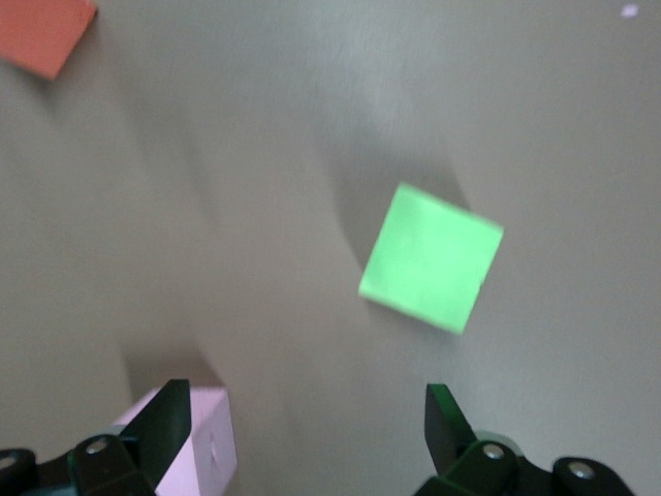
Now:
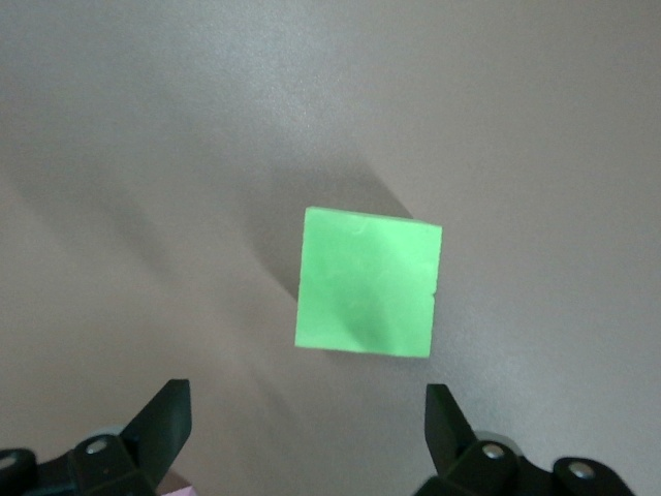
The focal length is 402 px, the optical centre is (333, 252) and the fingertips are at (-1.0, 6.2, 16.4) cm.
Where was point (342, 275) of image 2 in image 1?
[410, 248]
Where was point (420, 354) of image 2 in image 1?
[455, 330]
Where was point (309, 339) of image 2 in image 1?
[370, 290]
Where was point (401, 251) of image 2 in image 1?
[464, 241]
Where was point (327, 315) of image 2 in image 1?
[390, 276]
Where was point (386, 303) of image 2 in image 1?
[440, 278]
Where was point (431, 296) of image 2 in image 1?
[478, 283]
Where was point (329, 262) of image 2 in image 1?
[404, 235]
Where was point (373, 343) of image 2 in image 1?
[421, 307]
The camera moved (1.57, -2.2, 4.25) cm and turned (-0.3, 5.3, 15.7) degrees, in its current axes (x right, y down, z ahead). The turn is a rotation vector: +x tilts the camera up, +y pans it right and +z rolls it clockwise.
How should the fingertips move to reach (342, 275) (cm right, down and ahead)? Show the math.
Match in image 1: (410, 248)
Lens distortion: small
Without the rotation = (410, 248) rotated by (0.3, -5.3, -15.7) degrees = (368, 231)
Parallax in y = 231 - 275 = -44 px
Pixels from centre = 231 - 252 = -21 px
Depth = (focal length · move down - pixels from centre · move ahead) / parallax = (402 · (-2.2) - (-21) · 4.25) / (-44) = (-884.4 - (-89.25)) / (-44) = -795.15 / (-44) = 18.1 cm
Right of the camera = (x - centre x) · depth / focal length = (342 - 333) · 18.1 / 402 = 0.4 cm
Down from the camera = (y - centre y) · depth / focal length = (275 - 252) · 18.1 / 402 = 1.0 cm
Offset = (right, down, depth) - fingertips = (0.4, 1.0, 18.1) - (-1.0, 6.2, 16.4) = (1.4, -5.2, 1.7) cm
If I closed now, would that point be between the fingertips? no
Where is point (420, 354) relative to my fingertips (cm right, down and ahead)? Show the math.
Match in image 1: (455, 330)
Lens distortion: small
Without the rotation = (455, 330) rotated by (0.3, -5.3, -15.7) degrees = (431, 296)
Parallax in y = 296 - 354 = -58 px
Pixels from centre = 296 - 252 = 44 px
Depth = (focal length · move down - pixels from centre · move ahead) / parallax = (402 · (-2.2) - 44 · 4.25) / (-58) = (-884.4 - 187) / (-58) = -1071.4 / (-58) = 18.5 cm
Right of the camera = (x - centre x) · depth / focal length = (420 - 333) · 18.5 / 402 = 4.0 cm
Down from the camera = (y - centre y) · depth / focal length = (354 - 252) · 18.5 / 402 = 4.7 cm
Offset = (right, down, depth) - fingertips = (4.0, 4.7, 18.5) - (-1.0, 6.2, 16.4) = (5.0, -1.5, 2.1) cm
If I closed now, would that point be between the fingertips? no
